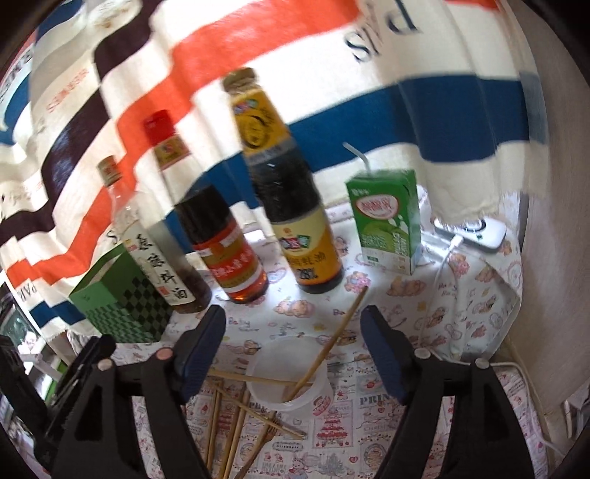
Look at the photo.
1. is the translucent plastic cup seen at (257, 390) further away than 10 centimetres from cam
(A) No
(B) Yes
B
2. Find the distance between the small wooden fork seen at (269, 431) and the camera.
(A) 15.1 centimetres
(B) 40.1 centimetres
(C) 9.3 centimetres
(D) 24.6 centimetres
D
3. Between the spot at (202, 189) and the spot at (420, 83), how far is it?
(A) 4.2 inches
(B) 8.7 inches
B
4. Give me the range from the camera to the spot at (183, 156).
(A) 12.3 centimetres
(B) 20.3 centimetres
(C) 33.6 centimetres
B
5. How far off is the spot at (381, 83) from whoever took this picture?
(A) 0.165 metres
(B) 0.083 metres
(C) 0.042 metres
A
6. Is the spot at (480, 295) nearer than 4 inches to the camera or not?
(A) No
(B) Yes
A
